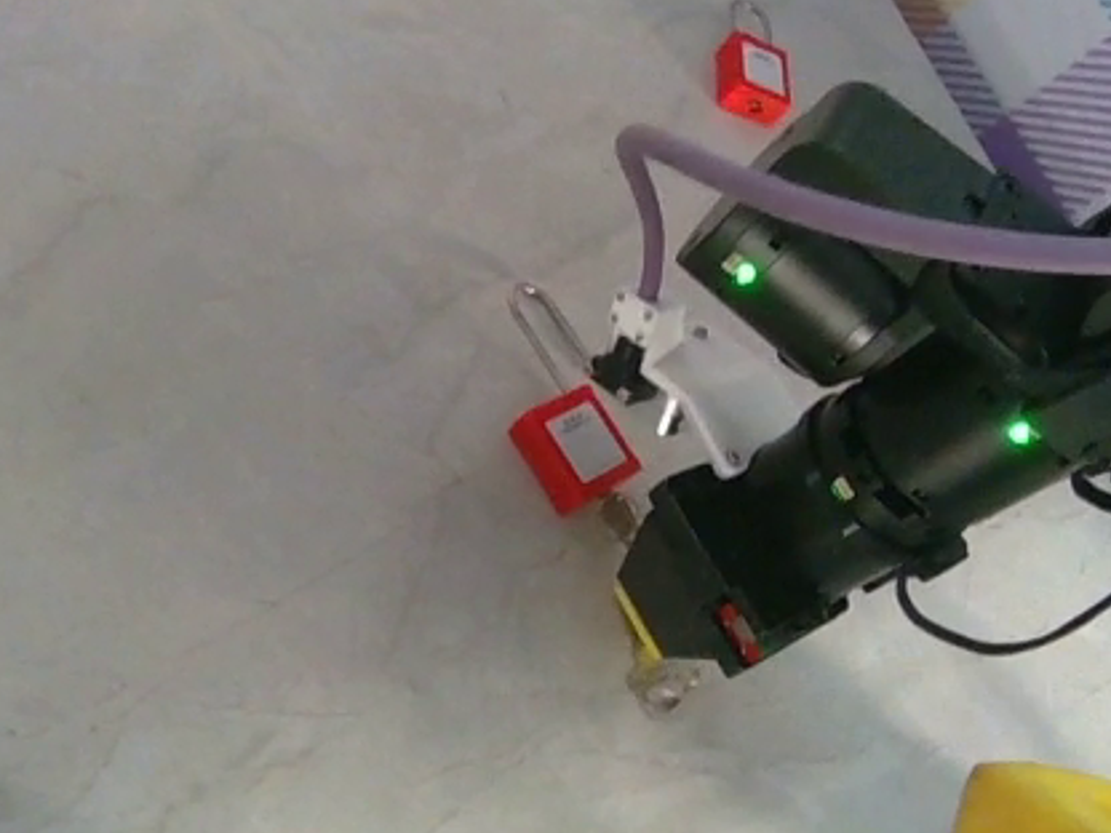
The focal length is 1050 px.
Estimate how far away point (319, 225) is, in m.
0.46
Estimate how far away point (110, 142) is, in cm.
44.0
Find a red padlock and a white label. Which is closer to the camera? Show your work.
Red padlock: pixel (754, 76), depth: about 59.9 cm
White label: pixel (580, 433), depth: about 44.8 cm
Comparison: 44.8 < 59.9
Closer: white label
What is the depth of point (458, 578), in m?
0.42
